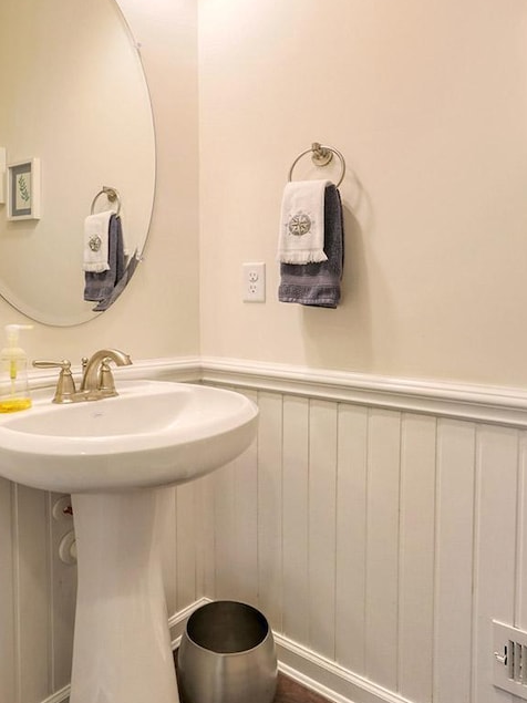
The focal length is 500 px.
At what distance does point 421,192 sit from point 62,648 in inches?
55.1

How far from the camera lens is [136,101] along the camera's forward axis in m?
1.38

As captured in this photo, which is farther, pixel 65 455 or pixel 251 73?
pixel 251 73

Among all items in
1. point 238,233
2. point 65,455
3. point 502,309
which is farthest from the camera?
point 238,233

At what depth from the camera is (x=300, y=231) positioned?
1.24 metres

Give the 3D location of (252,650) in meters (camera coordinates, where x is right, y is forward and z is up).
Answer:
(-0.03, 1.25, -0.72)

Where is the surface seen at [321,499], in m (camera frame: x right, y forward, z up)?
(0.15, 1.36, -0.39)

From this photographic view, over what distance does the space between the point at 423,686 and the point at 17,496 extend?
105cm

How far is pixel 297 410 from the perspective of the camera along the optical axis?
1394mm

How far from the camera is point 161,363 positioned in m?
1.48

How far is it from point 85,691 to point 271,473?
66 centimetres

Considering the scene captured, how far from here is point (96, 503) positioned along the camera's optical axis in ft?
3.34

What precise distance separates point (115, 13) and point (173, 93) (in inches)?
9.8

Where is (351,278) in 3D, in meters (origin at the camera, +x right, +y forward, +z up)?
(0.22, 1.27, 0.19)

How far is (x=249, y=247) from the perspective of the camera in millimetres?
1467

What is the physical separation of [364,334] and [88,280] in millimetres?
725

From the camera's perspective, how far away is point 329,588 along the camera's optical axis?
4.47 feet

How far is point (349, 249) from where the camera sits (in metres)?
1.26

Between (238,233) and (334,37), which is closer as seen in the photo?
(334,37)

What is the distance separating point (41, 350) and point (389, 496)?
35.9 inches

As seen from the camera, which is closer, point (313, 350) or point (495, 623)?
point (495, 623)

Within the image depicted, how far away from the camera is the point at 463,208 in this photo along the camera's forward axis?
1.10m

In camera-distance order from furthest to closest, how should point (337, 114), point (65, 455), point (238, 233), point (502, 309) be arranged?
point (238, 233) → point (337, 114) → point (502, 309) → point (65, 455)
